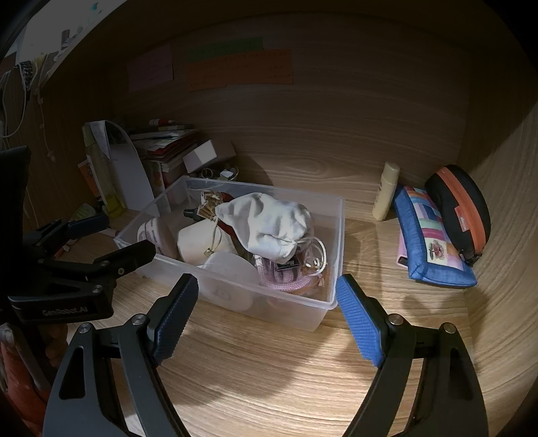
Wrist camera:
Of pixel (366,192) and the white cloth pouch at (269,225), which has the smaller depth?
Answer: The white cloth pouch at (269,225)
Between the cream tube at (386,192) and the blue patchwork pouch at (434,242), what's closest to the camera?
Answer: The blue patchwork pouch
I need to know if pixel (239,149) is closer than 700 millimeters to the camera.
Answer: Yes
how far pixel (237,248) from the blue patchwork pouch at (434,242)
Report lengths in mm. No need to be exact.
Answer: 246 millimeters
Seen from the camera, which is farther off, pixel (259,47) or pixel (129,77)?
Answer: Pixel (129,77)
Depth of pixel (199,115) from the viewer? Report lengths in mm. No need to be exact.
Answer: 353 millimeters
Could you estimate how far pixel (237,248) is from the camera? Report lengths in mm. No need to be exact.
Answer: 239 millimeters
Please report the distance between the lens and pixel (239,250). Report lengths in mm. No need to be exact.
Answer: 241 millimeters
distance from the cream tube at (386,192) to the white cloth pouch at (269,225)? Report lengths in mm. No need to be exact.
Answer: 213 millimeters
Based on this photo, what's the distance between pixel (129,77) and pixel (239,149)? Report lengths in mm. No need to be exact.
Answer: 341 millimeters
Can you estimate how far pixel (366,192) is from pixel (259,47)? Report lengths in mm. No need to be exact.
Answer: 321 millimeters
